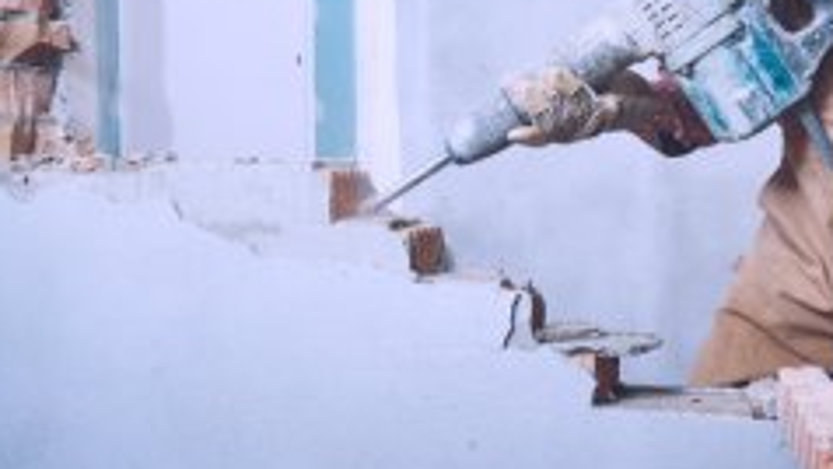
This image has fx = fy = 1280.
Can you tell how far the work glove located at (568, 106) is from the camera in m? Roughly is fine. Answer: 1.6 m.
What distance separates the spot at pixel (740, 57) from the camera in m? Roughly is fine. Answer: 1.5 m.
How far off is the spot at pixel (460, 334) from whoever took this picture in m? Roughly is fine. Answer: 1.3 m.
Give the depth of the spot at pixel (117, 393) relative to the camera. Answer in m. Roughly is fine. Answer: 1.4 m.
